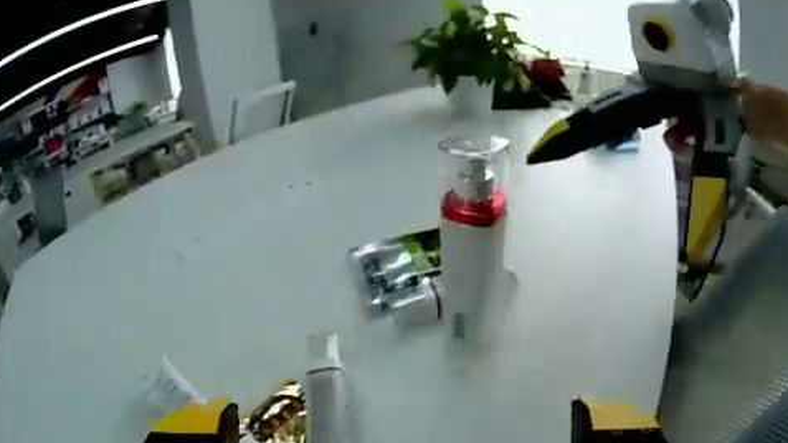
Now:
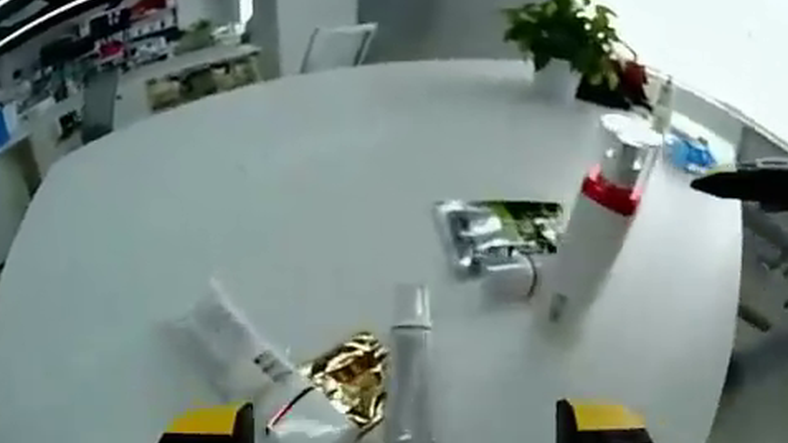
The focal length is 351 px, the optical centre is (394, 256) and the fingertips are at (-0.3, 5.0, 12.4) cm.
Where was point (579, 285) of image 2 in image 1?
[470, 300]
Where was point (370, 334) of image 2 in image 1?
[296, 382]
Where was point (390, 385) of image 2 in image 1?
[309, 423]
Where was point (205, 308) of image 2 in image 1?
[158, 381]
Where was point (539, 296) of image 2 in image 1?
[445, 318]
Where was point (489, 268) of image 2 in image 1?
[395, 304]
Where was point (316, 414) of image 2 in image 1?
out of view
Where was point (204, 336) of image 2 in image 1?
[161, 406]
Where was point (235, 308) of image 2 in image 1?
[182, 379]
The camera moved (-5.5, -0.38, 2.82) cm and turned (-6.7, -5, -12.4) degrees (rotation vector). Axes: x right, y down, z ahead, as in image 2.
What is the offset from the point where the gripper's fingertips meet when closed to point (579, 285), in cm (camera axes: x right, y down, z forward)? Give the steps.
Match in image 1: (470, 300)
Lens distortion: too large to triangulate
Depth by eye: about 21.1 cm
Right of the camera: about 12.3 cm
Down from the camera: about 1.9 cm
From the fingertips = (right, down, depth) - fingertips = (12.3, 1.9, 21.1) - (-0.3, 5.0, 12.4) = (12.6, -3.1, 8.7) cm
Between the fingers? no
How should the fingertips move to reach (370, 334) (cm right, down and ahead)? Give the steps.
Match in image 1: (296, 382)
Lens distortion: too large to triangulate
Depth by eye: about 24.9 cm
Right of the camera = (x - centre x) * depth / focal length = (370 - 394) * 24.9 / 351 = -1.7 cm
Down from the camera = (y - centre y) * depth / focal length = (334 - 256) * 24.9 / 351 = 5.5 cm
From the fingertips = (right, down, depth) - fingertips = (-1.7, 5.5, 24.9) - (-0.3, 5.0, 12.4) = (-1.4, 0.5, 12.5) cm
Between the fingers? no
